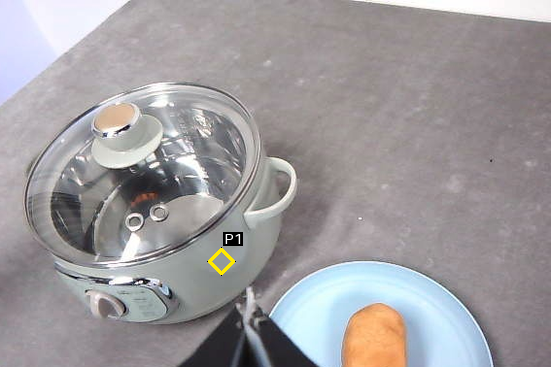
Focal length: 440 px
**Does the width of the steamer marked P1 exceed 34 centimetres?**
No

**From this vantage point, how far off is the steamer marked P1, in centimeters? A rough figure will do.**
40 centimetres

